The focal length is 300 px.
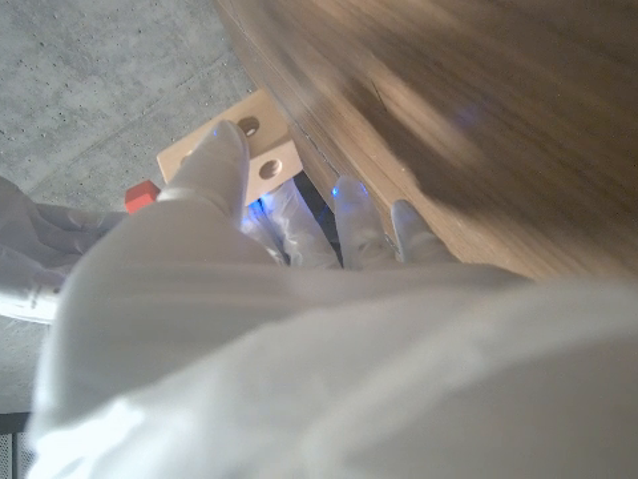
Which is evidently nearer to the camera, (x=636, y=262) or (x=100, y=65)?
(x=636, y=262)

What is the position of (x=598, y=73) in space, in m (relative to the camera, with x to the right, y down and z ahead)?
(0.069, -0.037, 0.074)

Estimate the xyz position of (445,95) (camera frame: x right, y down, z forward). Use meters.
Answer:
(0.054, -0.056, 0.128)

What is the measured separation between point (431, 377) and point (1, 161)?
35.67 inches

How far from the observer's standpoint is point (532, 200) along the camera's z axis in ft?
0.38

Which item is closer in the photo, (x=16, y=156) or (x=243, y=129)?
(x=243, y=129)

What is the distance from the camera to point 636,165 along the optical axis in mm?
77

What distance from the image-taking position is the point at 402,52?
5.52 inches

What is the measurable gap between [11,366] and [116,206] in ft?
2.48

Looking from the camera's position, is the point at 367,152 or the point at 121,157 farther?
the point at 121,157

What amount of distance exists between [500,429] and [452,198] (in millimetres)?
143

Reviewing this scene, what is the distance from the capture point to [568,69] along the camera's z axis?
80 millimetres

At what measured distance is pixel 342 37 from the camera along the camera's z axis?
0.19m

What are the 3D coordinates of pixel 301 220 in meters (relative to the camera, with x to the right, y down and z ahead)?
(-0.009, -0.008, 0.143)

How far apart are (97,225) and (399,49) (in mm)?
249

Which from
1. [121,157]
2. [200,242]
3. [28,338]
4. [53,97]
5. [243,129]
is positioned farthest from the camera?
[28,338]

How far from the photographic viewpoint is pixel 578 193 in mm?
96

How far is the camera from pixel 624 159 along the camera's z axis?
0.258 feet

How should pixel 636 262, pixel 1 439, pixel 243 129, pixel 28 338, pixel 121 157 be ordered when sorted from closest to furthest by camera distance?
pixel 636 262
pixel 243 129
pixel 121 157
pixel 28 338
pixel 1 439

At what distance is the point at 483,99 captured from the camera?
0.363ft

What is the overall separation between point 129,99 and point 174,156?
0.68 metres

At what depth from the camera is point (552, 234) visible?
115 mm
